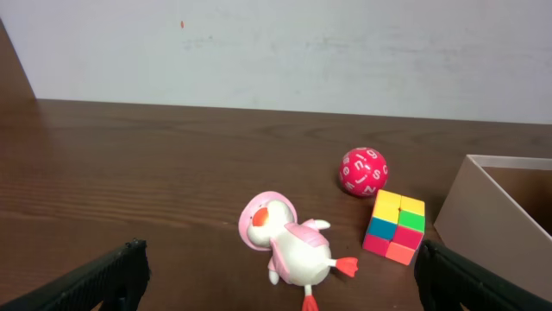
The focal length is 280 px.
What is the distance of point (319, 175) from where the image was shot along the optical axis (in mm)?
416

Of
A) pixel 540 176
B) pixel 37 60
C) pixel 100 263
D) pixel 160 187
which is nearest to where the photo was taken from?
pixel 100 263

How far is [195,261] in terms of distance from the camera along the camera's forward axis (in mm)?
282

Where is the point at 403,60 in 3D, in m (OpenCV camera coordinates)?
(0.244, -0.188, 0.545)

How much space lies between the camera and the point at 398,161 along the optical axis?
0.46m

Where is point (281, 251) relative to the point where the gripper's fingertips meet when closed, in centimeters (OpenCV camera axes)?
(0.4, 5.1, 15.4)

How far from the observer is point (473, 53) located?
535 millimetres

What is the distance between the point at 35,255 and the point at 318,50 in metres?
0.51

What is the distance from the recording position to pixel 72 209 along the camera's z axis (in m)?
0.34

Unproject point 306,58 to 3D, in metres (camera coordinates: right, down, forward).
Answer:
(0.055, -0.191, 0.547)

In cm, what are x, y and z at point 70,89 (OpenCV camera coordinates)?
(-44.4, -14.2, 59.0)

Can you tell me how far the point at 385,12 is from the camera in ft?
1.64

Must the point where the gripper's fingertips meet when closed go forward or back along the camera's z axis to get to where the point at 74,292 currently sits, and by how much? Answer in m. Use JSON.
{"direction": "back", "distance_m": 0.033}

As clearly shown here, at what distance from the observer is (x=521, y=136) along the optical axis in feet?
1.84

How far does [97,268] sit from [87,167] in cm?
41.0

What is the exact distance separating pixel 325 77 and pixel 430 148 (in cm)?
24.0

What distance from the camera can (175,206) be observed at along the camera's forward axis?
0.35 metres

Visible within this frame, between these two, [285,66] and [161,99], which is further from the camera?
[161,99]

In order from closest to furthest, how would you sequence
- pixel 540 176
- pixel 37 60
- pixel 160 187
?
pixel 540 176
pixel 160 187
pixel 37 60

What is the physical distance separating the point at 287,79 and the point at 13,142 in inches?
19.26

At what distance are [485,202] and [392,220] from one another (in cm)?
8.7

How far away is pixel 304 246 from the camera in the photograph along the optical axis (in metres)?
0.25

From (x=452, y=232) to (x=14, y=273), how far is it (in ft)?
1.47

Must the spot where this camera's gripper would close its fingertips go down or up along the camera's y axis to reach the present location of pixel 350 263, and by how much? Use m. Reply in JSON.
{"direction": "down", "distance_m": 0.057}

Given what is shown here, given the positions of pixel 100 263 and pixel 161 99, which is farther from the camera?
pixel 161 99

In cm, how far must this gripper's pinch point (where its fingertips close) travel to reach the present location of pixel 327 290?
19.7
